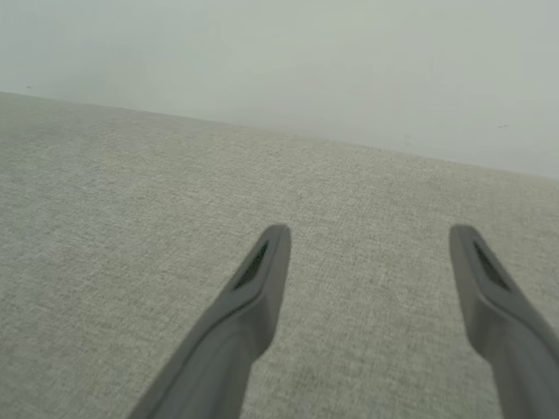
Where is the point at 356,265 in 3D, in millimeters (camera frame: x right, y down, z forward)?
(36, 26, 184)

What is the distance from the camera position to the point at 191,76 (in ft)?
1.953

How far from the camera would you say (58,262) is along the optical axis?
0.200 meters

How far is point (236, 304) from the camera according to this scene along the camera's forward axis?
0.085 metres

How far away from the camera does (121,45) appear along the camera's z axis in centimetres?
62.6

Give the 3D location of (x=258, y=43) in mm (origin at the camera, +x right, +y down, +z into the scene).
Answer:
(-25, -211, 524)

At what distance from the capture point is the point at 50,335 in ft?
0.538

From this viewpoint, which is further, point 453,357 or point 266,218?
point 266,218

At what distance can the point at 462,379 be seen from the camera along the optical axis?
129 millimetres

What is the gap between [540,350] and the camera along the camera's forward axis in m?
0.061

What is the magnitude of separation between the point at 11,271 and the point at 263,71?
0.411 m

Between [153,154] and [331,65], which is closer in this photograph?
[153,154]

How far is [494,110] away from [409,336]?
0.378 m

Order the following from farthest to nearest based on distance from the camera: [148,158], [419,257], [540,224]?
1. [148,158]
2. [540,224]
3. [419,257]

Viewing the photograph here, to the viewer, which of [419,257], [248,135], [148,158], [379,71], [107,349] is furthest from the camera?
[379,71]

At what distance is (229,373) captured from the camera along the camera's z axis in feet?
0.246

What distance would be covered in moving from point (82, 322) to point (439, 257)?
15.4 cm

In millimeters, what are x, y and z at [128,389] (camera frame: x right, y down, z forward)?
(-49, 59, 141)

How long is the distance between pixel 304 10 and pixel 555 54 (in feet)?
0.943

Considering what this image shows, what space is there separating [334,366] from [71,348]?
95 millimetres

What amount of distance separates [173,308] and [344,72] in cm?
39.8

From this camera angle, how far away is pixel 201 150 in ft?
1.026

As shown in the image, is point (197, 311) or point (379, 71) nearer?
point (197, 311)
